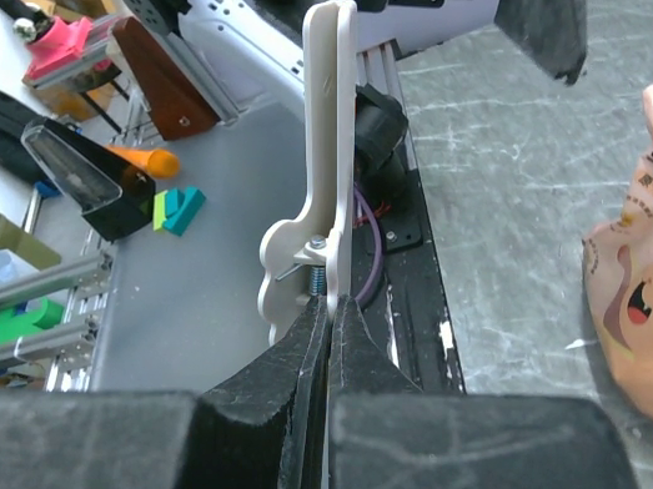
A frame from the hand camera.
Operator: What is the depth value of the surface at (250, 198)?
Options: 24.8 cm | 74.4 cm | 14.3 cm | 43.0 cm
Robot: 74.4 cm
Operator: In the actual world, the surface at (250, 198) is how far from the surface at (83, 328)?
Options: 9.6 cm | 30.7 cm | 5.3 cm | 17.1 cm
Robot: 30.7 cm
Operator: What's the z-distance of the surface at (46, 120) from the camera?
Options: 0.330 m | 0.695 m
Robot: 0.695 m
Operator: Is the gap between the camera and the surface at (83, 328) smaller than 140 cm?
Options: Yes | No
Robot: Yes
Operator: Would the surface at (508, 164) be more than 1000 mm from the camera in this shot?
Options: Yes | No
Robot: No
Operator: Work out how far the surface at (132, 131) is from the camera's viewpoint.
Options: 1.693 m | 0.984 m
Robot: 0.984 m
